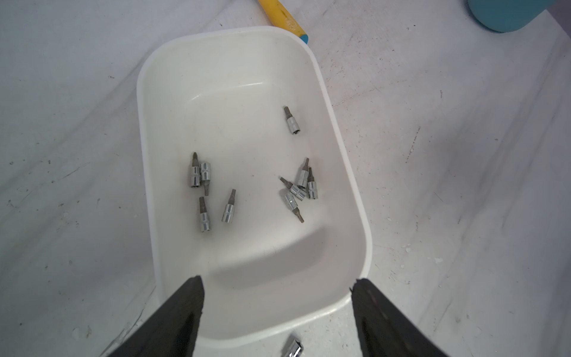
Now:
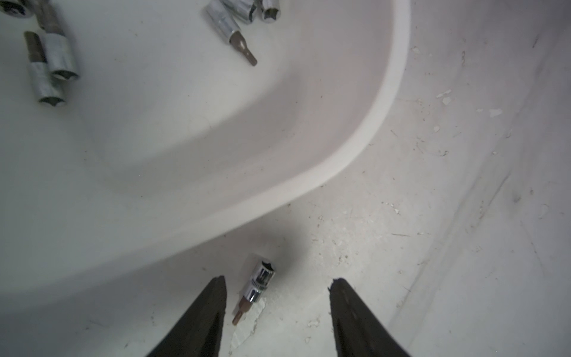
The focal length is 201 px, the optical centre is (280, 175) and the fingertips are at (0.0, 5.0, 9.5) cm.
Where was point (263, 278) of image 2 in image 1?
[296, 353]
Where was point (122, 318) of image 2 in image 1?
out of view
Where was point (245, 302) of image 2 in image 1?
out of view
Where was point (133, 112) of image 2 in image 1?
[237, 239]
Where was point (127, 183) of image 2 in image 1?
[227, 279]
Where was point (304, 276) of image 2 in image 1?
[319, 355]
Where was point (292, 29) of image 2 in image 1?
[323, 205]
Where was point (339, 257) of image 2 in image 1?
[342, 345]
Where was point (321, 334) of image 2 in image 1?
out of view
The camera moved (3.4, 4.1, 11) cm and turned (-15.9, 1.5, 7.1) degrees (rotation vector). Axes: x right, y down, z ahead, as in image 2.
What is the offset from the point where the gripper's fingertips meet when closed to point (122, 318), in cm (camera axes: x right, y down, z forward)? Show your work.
Same point in image 1: out of view, so can't triangulate
Depth ~ 11.6 cm
Right of the camera ~ -9.2 cm
Down from the camera ~ 7.8 cm
Offset = (right, down, depth) - fingertips = (-9.2, 7.8, 11.6) - (0.0, 5.0, 9.5) = (-9.2, 2.8, 2.1) cm
Between the fingers? no
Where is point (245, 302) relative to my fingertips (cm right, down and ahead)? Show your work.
Same point in image 1: out of view, so can't triangulate
Depth ~ 11.4 cm
Right of the camera ~ -2.0 cm
Down from the camera ~ 6.7 cm
Offset = (right, down, depth) - fingertips = (-2.0, 6.7, 11.4) - (0.0, 5.0, 9.5) = (-2.0, 1.7, 1.9) cm
Between the fingers? no
